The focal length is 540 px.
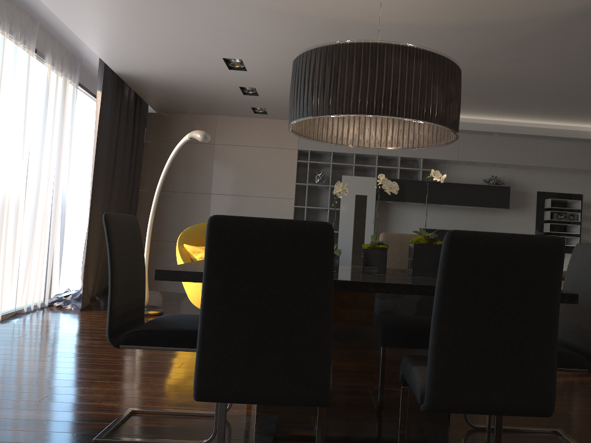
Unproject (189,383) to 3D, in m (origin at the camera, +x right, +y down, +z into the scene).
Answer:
(-0.62, 0.96, 3.28)

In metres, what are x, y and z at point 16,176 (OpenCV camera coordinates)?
(-2.42, -0.40, 5.01)

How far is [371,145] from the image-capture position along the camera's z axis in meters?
2.87

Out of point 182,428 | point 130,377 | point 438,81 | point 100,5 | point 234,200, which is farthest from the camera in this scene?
point 234,200

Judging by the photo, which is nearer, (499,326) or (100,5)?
(499,326)

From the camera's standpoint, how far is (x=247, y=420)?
2.68m

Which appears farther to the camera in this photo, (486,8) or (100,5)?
(100,5)

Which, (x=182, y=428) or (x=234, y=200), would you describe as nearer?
(x=182, y=428)

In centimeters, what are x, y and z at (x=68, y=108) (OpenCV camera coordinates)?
(-242, -122, 610)

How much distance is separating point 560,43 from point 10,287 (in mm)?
5025

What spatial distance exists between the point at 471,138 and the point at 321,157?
219 cm

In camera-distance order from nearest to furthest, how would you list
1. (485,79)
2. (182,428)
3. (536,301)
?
1. (536,301)
2. (182,428)
3. (485,79)

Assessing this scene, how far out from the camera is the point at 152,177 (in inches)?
309

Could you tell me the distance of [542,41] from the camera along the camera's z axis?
3.91m

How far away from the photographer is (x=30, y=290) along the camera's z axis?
5.51 meters

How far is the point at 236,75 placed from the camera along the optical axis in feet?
18.3

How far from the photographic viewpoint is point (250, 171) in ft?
25.0

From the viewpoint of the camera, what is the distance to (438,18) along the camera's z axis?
3697mm

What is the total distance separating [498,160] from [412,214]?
4.75 feet

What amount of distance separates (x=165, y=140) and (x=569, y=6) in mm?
5773

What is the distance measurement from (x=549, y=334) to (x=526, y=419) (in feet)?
4.90

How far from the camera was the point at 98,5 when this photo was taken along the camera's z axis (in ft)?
13.5

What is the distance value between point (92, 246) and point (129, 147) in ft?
5.15
